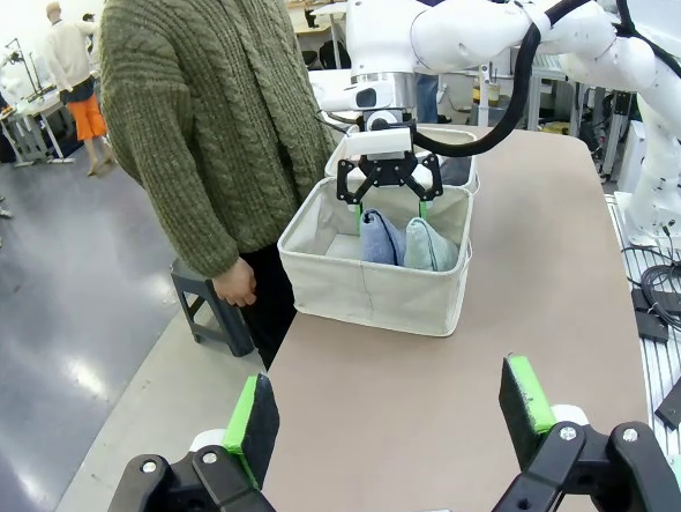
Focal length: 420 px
Hey, which is nearer the camera, point <82, 482> or point <46, 84>?
Answer: Point <82, 482>.
Judging from the image, how far is point <82, 482> from point <46, 84>? A rough figure will do.
Answer: 4.5 metres.
camera to point <311, 262> distance pls
A rough figure will do.
Answer: 0.6 metres.
